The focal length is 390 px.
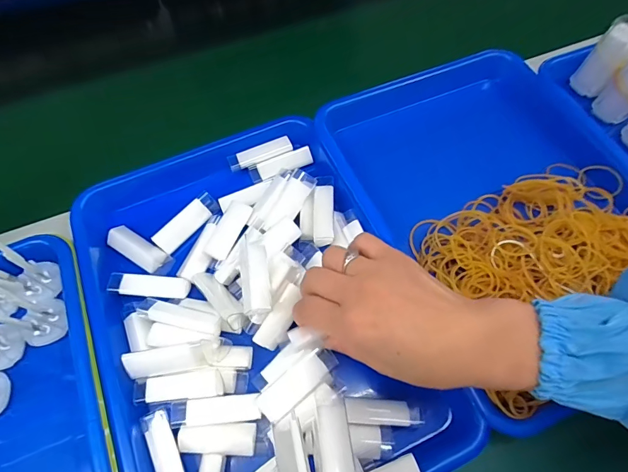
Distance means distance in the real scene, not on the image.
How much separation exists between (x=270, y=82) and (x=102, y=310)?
0.576 meters

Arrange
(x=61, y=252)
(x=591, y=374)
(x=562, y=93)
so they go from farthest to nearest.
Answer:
1. (x=562, y=93)
2. (x=61, y=252)
3. (x=591, y=374)

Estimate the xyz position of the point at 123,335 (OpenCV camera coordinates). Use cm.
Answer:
(-15.5, 8.1, 32.0)

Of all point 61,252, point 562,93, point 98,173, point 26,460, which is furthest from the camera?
point 98,173

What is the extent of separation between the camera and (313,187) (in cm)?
36.0

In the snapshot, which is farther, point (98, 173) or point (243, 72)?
point (243, 72)

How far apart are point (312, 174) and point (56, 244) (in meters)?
0.240

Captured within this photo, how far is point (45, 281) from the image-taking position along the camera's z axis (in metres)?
0.334

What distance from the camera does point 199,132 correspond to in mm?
746

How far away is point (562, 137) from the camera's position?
41.3 centimetres

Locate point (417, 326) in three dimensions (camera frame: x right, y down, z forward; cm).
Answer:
(6.3, 5.5, 23.8)

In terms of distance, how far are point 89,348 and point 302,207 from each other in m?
0.204

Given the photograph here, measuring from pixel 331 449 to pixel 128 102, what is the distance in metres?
0.657

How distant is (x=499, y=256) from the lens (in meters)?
0.330

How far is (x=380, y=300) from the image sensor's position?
242mm

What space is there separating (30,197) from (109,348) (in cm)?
39.0

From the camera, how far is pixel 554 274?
1.054 feet

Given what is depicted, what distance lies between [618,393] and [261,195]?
0.292 m

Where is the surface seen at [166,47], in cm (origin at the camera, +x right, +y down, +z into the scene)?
(-25.3, -32.4, 67.4)

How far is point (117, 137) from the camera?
66.3 cm

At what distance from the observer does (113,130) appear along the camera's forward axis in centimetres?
65.7

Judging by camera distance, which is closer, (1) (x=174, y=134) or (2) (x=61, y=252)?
(2) (x=61, y=252)

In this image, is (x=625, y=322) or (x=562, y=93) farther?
(x=562, y=93)
